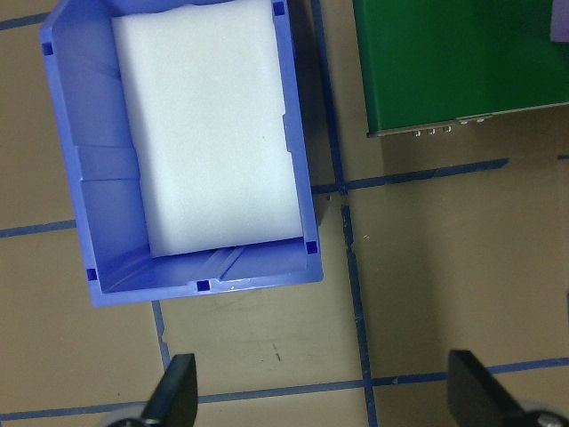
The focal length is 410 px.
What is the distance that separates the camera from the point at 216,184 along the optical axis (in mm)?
436

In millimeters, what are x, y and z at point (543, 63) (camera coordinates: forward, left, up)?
(365, -228, 134)

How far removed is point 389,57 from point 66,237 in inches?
16.40

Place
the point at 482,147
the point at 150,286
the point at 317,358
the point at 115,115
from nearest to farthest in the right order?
the point at 150,286 < the point at 115,115 < the point at 482,147 < the point at 317,358

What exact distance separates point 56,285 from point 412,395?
450mm

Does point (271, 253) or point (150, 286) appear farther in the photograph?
point (271, 253)

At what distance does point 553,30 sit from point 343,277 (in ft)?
1.023

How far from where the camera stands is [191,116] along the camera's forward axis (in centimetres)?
42.9

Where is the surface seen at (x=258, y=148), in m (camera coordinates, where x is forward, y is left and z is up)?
(0.430, 0.031, 0.069)

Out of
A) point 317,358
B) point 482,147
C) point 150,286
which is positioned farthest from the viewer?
point 317,358

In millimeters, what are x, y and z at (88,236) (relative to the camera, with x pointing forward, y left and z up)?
(347, 168, -19)

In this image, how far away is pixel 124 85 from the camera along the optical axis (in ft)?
1.409

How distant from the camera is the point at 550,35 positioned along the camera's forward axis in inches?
14.25

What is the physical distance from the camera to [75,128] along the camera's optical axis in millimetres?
344

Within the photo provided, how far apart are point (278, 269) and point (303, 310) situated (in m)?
0.149

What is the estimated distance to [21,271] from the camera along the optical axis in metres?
0.506

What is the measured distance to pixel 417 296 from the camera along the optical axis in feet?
1.541

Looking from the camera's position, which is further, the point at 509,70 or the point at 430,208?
the point at 430,208

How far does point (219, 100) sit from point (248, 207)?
0.115m

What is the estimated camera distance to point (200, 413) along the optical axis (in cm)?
51.1

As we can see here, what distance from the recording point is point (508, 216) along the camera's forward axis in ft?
1.477

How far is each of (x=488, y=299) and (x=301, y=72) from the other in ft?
1.075

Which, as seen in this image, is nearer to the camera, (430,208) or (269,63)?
(269,63)
